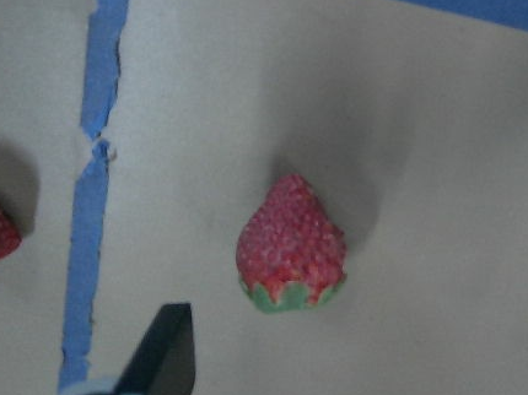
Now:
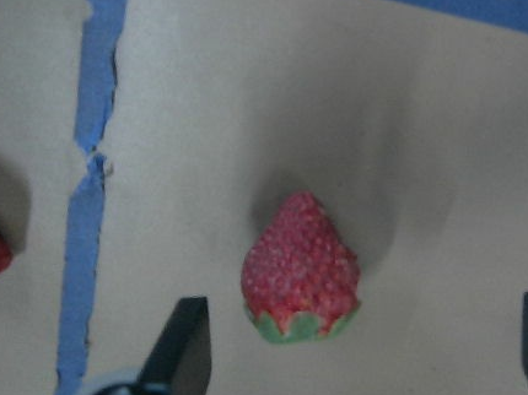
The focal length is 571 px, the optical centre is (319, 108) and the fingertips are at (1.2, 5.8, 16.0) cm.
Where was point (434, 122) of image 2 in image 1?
[413, 107]
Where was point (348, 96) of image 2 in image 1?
[334, 83]
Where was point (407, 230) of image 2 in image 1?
[390, 208]
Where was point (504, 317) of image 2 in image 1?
[482, 290]
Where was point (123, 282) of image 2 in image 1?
[126, 262]
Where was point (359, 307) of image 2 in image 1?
[346, 278]
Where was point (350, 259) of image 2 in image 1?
[337, 234]
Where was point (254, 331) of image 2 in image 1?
[249, 301]
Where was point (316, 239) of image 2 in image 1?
[305, 216]
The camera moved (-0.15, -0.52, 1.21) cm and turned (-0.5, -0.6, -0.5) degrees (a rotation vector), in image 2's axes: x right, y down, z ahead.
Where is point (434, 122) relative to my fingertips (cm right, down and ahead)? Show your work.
In image 1: (413, 107)
Lens distortion: small
Without the rotation = (413, 107) rotated by (0.5, 0.6, 0.5) degrees = (419, 103)
Parallax in y = 103 − 122 = -19 px
Pixels from centre = 103 − 108 = -5 px
Depth = (focal length × move down − pixels from centre × move ahead) / parallax = (571 × (-0.52) − (-5) × 1.21) / (-19) = (-296.92 − (-6.05)) / (-19) = -290.87 / (-19) = 15.3 cm
Right of the camera = (x − centre x) × depth / focal length = (434 − 319) × 15.3 / 571 = 3.1 cm
Down from the camera = (y − centre y) × depth / focal length = (122 − 108) × 15.3 / 571 = 0.4 cm
Offset = (right, down, depth) − fingertips = (3.1, 0.4, 15.3) − (1.2, 5.8, 16.0) = (1.9, -5.4, -0.7) cm
Would closing now pinch that exact spot? no
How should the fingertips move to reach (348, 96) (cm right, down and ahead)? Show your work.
In image 1: (334, 83)
Lens distortion: small
Without the rotation = (334, 83) rotated by (0.5, 0.6, 0.5) degrees = (340, 78)
Parallax in y = 78 − 96 = -18 px
Pixels from centre = 78 − 108 = -30 px
Depth = (focal length × move down − pixels from centre × move ahead) / parallax = (571 × (-0.52) − (-30) × 1.21) / (-18) = (-296.92 − (-36.3)) / (-18) = -260.62 / (-18) = 14.5 cm
Right of the camera = (x − centre x) × depth / focal length = (348 − 319) × 14.5 / 571 = 0.7 cm
Down from the camera = (y − centre y) × depth / focal length = (96 − 108) × 14.5 / 571 = -0.3 cm
Offset = (right, down, depth) − fingertips = (0.7, -0.3, 14.5) − (1.2, 5.8, 16.0) = (-0.5, -6.1, -1.5) cm
Would closing now pinch that exact spot? no
